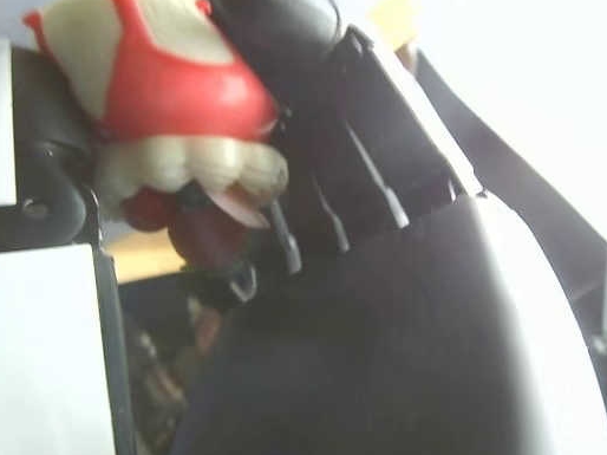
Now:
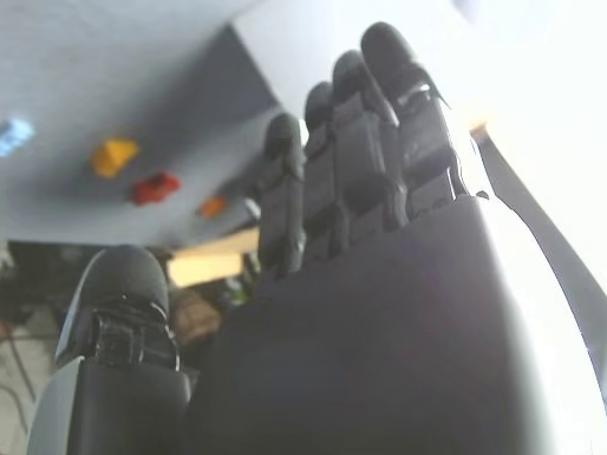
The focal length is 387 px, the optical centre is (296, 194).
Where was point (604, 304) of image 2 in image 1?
[597, 243]
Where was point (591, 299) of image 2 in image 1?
[583, 237]
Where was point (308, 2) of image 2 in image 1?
out of view
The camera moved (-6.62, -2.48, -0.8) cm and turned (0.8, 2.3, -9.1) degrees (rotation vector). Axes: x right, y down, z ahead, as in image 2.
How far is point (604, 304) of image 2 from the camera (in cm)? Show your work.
Same point in image 1: (597, 243)
Lens distortion: small
Corrected for the turn = (597, 243) rotated by (-0.8, -2.3, 9.1) degrees = (562, 292)
Parallax in x = 562 − 604 = -42 px
Pixels from centre = 562 − 296 = 266 px
Depth = (focal length × move right − pixels from centre × move ahead) / parallax = (387 × (-6.62) − 266 × (-0.8)) / (-42) = (-2561.94 − (-212.8)) / (-42) = -2349.14 / (-42) = 55.9 cm
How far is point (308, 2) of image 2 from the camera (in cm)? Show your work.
Same point in image 1: out of view, so can't triangulate
Depth by eye ≈ 29.1 cm
